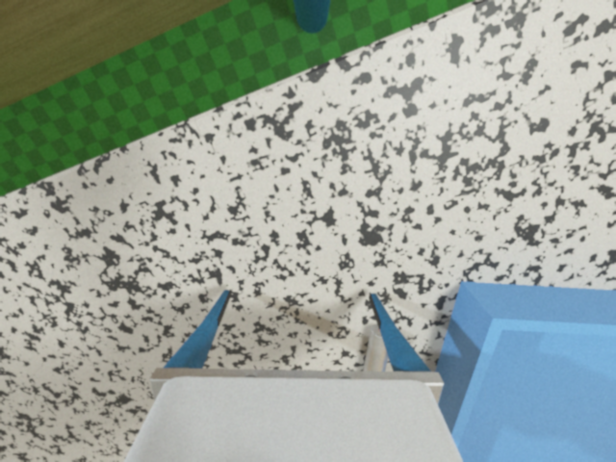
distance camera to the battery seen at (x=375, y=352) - 188 millimetres.
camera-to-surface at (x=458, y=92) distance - 144 millimetres.
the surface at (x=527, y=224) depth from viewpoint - 168 millimetres.
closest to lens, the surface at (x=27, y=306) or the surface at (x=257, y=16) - The surface at (x=27, y=306).
